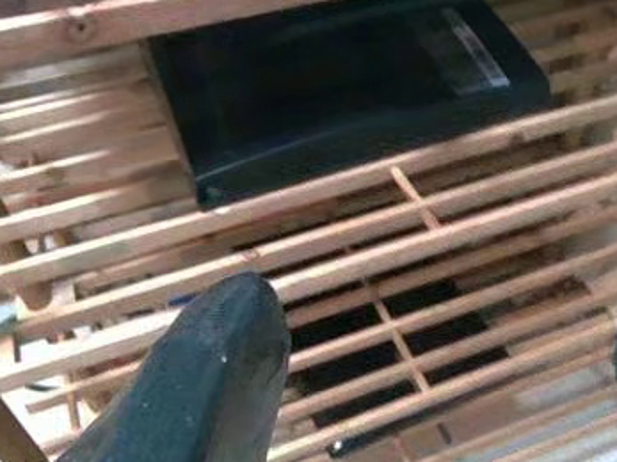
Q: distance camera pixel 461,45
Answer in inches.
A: Roughly 19.9 in
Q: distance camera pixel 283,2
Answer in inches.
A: Roughly 12.5 in
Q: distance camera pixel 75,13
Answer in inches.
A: Roughly 11.7 in
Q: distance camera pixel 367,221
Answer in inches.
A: Roughly 17.5 in
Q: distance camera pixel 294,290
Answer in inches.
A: Roughly 17.9 in
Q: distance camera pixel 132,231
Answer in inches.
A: Roughly 18.3 in
